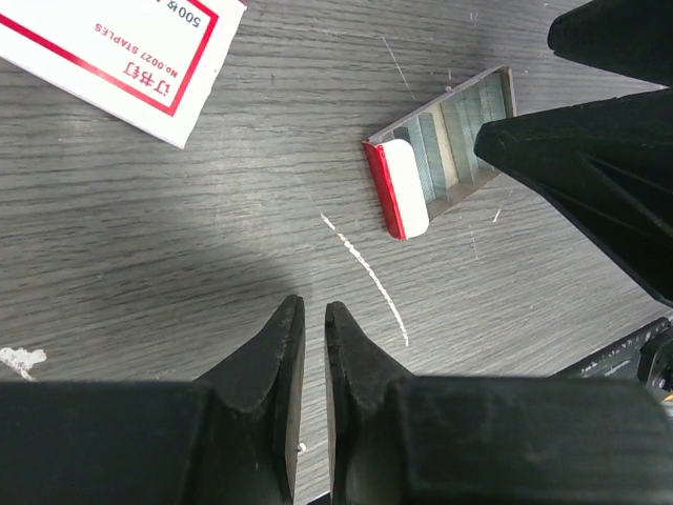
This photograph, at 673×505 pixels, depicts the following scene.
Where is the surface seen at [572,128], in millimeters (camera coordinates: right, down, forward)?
(64, -34, 126)

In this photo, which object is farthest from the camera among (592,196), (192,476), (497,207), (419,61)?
(497,207)

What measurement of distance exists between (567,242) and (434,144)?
13.2 cm

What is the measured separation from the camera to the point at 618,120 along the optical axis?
0.12 metres

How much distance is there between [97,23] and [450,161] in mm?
130

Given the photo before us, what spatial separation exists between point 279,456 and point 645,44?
0.18m

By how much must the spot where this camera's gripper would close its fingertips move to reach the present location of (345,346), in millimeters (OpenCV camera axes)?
(10, 2, -50)

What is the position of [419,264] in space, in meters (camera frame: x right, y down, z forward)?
(0.034, 0.005, 0.192)

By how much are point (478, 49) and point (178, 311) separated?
148 mm

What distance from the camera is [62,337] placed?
0.12 metres

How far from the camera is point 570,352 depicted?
0.30 meters

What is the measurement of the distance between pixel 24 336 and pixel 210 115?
0.08 m

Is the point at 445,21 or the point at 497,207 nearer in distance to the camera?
the point at 445,21

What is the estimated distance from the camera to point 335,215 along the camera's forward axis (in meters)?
0.16

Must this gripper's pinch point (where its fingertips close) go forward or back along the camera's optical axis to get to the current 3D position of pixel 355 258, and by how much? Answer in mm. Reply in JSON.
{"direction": "forward", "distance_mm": 22}

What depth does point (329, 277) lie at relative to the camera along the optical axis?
16.6cm

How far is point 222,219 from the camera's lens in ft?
0.44

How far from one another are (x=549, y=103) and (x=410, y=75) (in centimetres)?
9.0

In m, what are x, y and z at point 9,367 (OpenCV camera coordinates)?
(-0.084, 0.030, 0.112)

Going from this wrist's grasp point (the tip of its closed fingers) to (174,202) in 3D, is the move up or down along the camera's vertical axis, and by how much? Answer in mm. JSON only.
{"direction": "up", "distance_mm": 33}

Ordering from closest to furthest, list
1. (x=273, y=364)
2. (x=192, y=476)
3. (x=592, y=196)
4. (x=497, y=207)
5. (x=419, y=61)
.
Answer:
1. (x=192, y=476)
2. (x=273, y=364)
3. (x=592, y=196)
4. (x=419, y=61)
5. (x=497, y=207)

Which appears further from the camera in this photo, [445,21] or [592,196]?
[445,21]

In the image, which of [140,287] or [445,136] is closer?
[140,287]

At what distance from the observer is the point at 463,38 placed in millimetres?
172

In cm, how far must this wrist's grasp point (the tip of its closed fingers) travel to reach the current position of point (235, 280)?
2.6

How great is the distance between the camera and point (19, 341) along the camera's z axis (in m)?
0.11

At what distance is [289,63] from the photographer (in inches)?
5.30
